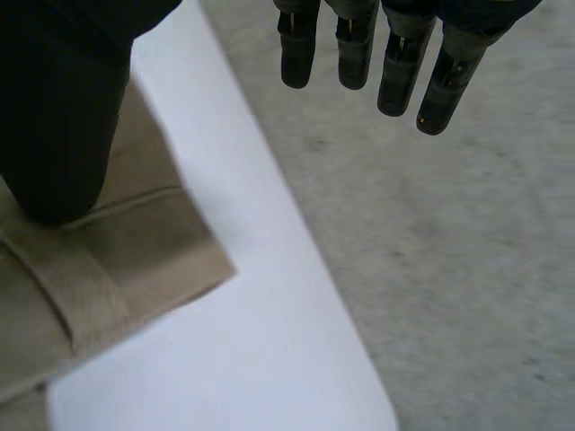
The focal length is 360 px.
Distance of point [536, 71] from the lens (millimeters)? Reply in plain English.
Depth: 448 mm.

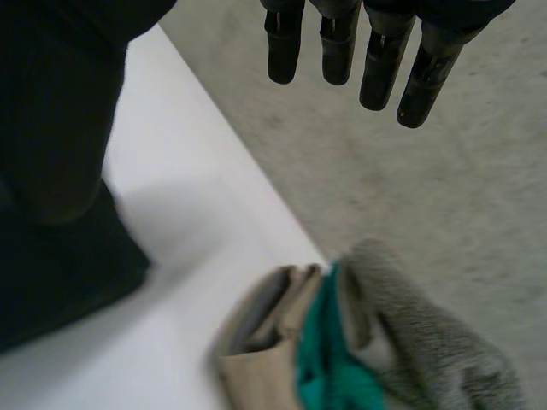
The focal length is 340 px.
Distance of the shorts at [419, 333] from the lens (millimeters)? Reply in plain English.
Depth: 200 mm.

